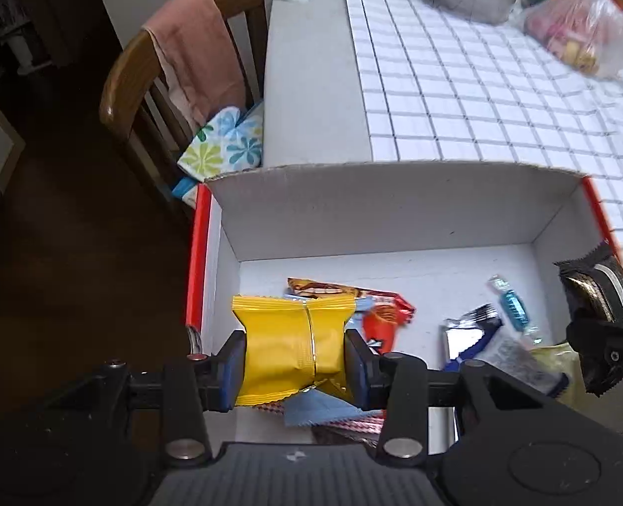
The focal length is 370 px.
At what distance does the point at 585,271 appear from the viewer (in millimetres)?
150

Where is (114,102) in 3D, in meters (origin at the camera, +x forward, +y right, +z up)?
(0.423, -0.265, 0.204)

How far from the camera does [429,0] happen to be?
1.752 ft

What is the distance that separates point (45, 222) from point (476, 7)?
1592 millimetres

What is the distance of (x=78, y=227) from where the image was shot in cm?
121.9

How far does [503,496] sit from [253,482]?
0.041 metres

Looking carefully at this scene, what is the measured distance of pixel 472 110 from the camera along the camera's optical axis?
1.307 feet

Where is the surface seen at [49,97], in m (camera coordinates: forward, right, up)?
(1.690, -1.569, 0.944)

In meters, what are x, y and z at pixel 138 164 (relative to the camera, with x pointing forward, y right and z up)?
(0.505, -0.259, 0.134)

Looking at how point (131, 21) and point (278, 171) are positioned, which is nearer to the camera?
point (278, 171)

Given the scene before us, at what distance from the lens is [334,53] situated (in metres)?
0.455

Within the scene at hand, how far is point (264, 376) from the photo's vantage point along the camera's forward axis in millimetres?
136

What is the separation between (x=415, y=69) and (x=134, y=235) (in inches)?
42.57

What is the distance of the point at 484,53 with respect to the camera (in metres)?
0.460

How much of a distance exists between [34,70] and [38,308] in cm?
208.6

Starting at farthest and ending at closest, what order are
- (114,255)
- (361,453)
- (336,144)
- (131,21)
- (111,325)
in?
1. (114,255)
2. (111,325)
3. (131,21)
4. (336,144)
5. (361,453)

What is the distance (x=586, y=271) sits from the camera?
15.0cm

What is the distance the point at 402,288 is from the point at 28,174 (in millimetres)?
1850

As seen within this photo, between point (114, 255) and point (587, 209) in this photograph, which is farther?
point (114, 255)

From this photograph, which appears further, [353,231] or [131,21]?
[131,21]

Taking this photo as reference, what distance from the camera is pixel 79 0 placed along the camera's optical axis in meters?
1.767

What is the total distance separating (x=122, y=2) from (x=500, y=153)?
39.40 inches

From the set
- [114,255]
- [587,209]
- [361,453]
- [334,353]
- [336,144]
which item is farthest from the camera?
[114,255]
